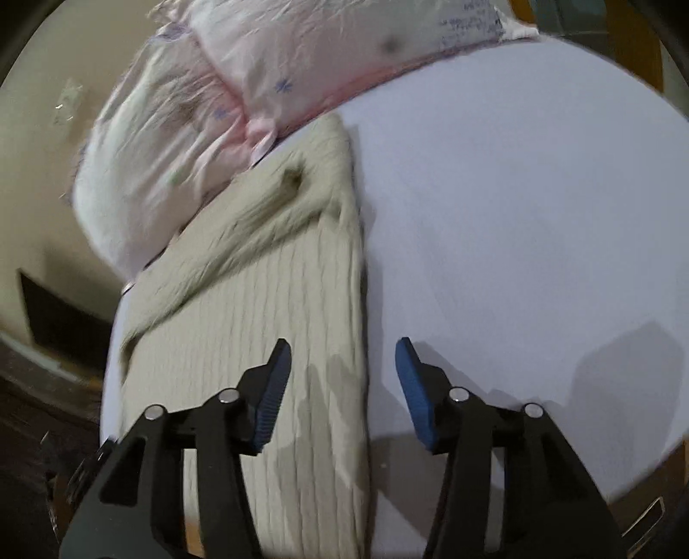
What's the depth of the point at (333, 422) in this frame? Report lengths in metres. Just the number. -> 0.129
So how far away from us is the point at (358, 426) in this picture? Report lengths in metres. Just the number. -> 0.119
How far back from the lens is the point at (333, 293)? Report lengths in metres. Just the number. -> 0.163
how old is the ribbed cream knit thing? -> Can't tell its age from a photo.
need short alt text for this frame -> Black gripper fingers over a bed with a cream ribbed knit item laid out near some pillows.
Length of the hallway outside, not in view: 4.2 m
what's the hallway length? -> The hallway is given as 4.2 m long.
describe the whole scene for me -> A two-fingered black gripper is pointed at a bed with a pale, plain cover. A cream ribbed knit item lies on the left part of the bed, with whitish and pink pillows beyond it. The view is curved at the edges, like a wide-angle lens.
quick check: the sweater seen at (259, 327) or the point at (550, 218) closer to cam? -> point at (550, 218)
